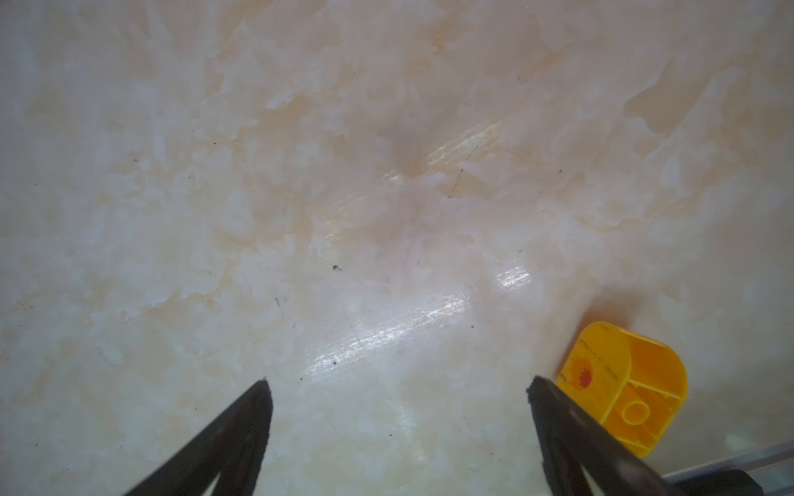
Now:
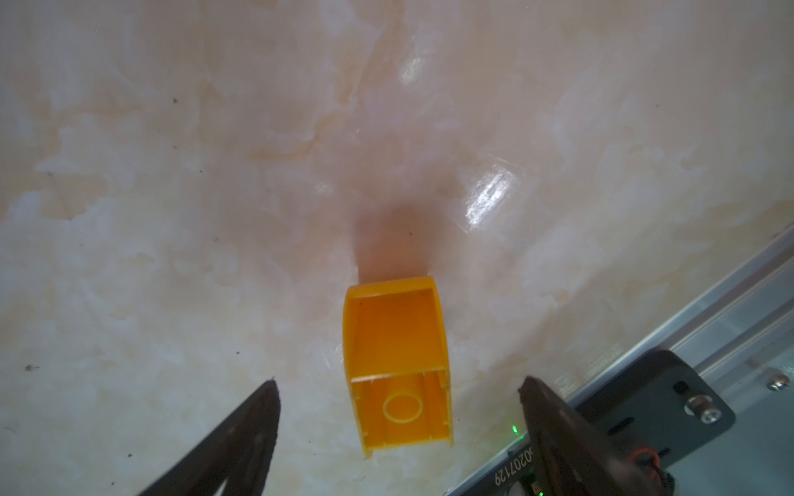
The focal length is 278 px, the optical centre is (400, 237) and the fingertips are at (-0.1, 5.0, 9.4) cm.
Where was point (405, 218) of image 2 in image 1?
[635, 294]
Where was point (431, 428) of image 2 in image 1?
[642, 435]
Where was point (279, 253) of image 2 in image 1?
[549, 278]
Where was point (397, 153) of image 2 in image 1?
[655, 257]
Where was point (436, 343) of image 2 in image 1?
[677, 379]
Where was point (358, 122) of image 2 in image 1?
[646, 230]
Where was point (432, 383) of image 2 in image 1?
[662, 405]
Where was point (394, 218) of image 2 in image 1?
[629, 292]
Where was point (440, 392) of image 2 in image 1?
[666, 413]
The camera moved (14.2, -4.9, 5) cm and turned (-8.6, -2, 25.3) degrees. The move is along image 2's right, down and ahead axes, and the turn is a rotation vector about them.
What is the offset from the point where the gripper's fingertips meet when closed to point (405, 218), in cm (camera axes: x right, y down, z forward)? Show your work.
Match in image 1: (635, 294)
Lens distortion: small
Corrected for the turn = (635, 294) rotated by (8.6, 2, -25.3) degrees = (647, 142)
Disparity in x = 647 - 405 = 242 px
Pixels from centre = 647 - 400 = 247 px
Depth = (focal length * move right - pixels from centre * move ahead) / disparity = (278 * 14.2 - 247 * 5) / 242 = (3947.6 - 1235) / 242 = 2712.6 / 242 = 11.2 cm
Right of the camera = (x - centre x) * depth / focal length = (405 - 400) * 11.2 / 278 = 0.2 cm
Down from the camera = (y - centre y) * depth / focal length = (218 - 237) * 11.2 / 278 = -0.8 cm
From the fingertips = (right, down, depth) - fingertips = (0.2, -0.8, 11.2) - (-0.1, 5.0, 9.4) = (0.3, -5.8, 1.8) cm
Between the fingers? no
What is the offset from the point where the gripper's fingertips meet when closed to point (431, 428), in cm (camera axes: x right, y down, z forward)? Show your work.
Match in image 1: (642, 435)
Lens distortion: small
Corrected for the turn = (642, 435) rotated by (8.6, 2, -25.3) degrees = (695, 268)
Disparity in x = 695 - 431 = 264 px
Pixels from centre = 695 - 400 = 295 px
Depth = (focal length * move right - pixels from centre * move ahead) / disparity = (278 * 14.2 - 295 * 5) / 264 = (3947.6 - 1475) / 264 = 2472.6 / 264 = 9.4 cm
Right of the camera ~ 1.1 cm
Down from the camera ~ 6.0 cm
From the fingertips = (right, down, depth) - fingertips = (1.1, 6.0, 9.4) - (-0.1, 5.0, 9.4) = (1.2, 1.0, 0.0) cm
Between the fingers? yes
